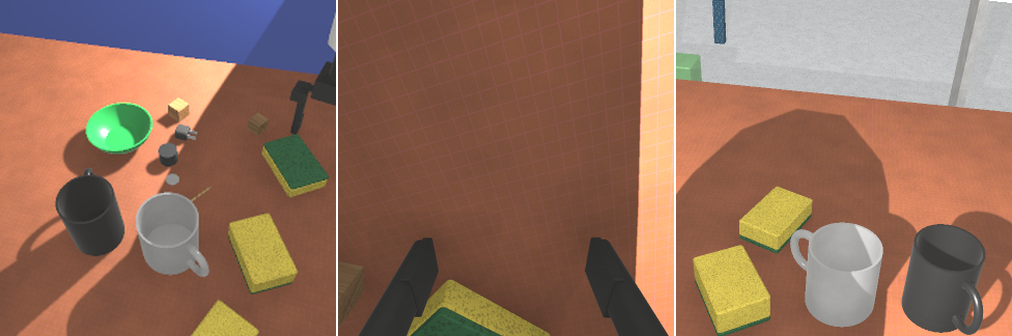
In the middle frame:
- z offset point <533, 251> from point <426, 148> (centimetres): 2.4
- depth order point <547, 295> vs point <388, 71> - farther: point <547, 295>
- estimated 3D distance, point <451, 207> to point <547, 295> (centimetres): 9.8
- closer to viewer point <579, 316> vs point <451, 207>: point <451, 207>
